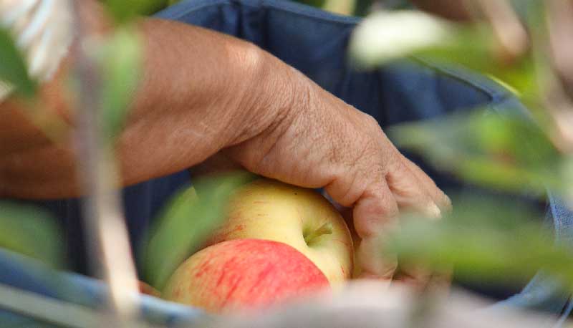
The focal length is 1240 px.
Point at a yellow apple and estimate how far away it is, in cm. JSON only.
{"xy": [291, 225], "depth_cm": 62.9}
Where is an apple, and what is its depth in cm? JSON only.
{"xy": [244, 276], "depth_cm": 53.8}
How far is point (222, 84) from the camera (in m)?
0.621
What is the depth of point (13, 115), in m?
0.517
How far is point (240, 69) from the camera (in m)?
0.634
